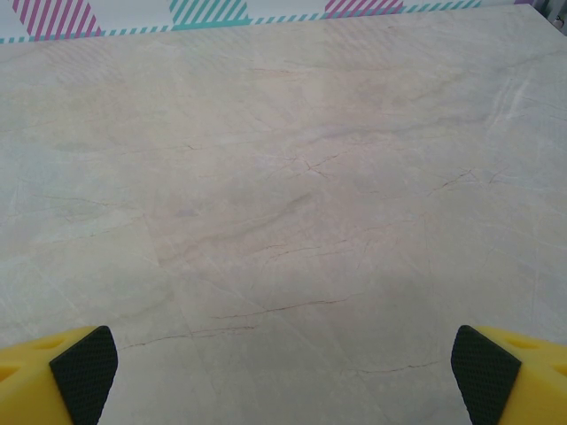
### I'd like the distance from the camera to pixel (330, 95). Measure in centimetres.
The estimated depth of pixel (330, 95) from the camera is 27.0 centimetres.

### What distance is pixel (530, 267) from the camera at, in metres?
Along the camera's viewing axis, pixel (530, 267) is 0.174 metres out.

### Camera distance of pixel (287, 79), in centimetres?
In camera coordinates, pixel (287, 79) has a depth of 28.9 centimetres.

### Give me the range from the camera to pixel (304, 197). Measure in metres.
The range from the camera to pixel (304, 197) is 0.212 metres.

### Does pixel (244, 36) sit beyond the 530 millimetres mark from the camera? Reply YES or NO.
NO

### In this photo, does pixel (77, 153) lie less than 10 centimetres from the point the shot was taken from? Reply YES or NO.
NO

